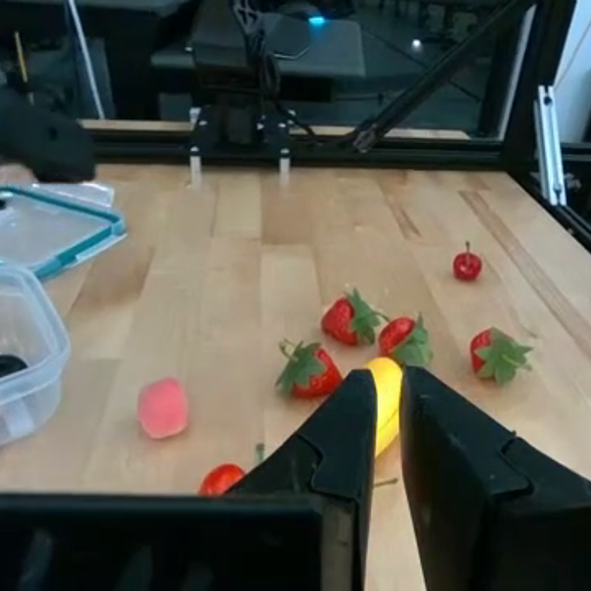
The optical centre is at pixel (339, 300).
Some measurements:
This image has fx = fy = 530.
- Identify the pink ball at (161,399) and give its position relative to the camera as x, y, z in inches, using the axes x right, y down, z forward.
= (-3.9, 2.1, 11.5)
